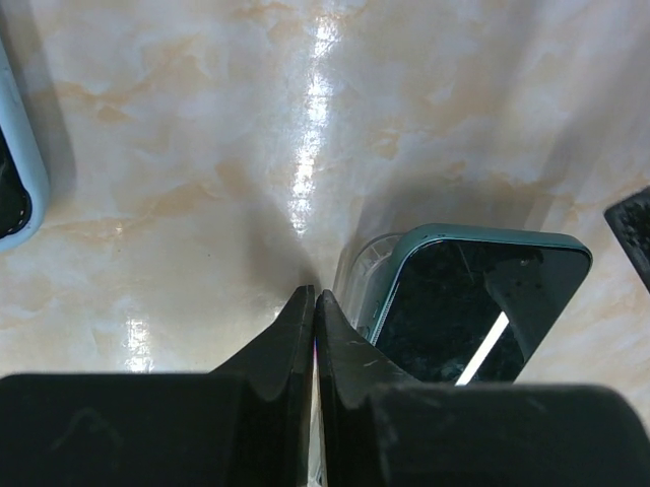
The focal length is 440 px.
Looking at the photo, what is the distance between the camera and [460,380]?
0.166 metres

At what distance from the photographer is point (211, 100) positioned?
10.8 centimetres

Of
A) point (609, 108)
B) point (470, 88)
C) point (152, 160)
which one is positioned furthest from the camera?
point (609, 108)

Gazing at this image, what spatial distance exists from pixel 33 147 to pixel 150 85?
0.029 meters

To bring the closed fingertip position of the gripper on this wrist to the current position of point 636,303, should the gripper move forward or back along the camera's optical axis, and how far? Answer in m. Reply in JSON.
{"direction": "forward", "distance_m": 0.080}

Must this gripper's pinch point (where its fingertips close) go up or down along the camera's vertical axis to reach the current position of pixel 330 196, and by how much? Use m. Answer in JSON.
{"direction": "up", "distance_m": 0.034}

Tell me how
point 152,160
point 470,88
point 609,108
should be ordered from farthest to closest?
point 609,108 → point 470,88 → point 152,160

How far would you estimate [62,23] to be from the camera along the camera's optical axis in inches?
3.54

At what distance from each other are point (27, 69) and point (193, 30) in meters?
0.037

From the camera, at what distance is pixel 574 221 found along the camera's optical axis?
0.179m

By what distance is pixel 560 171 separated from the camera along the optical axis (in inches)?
6.36

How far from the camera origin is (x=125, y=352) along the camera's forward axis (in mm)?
139

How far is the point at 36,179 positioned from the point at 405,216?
106 mm

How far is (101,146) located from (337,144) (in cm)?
6.2

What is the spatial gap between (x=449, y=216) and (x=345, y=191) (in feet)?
0.140

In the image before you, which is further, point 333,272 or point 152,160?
point 333,272

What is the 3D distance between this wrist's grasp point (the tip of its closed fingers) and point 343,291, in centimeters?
1.3

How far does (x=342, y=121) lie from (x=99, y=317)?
9.2 centimetres

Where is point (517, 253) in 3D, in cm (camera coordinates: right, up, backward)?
(6.0, -0.3, -13.9)

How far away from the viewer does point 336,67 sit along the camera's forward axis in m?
0.114

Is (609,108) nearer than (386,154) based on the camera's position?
No

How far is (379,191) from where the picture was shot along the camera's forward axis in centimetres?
13.9

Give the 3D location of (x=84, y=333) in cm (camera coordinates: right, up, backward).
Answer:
(-7.3, -2.7, -13.1)

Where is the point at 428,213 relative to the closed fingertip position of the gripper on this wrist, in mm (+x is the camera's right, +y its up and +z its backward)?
(40, 30, -2)

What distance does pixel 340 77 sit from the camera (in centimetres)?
11.6

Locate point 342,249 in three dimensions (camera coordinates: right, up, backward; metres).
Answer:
(0.006, -0.002, -0.147)
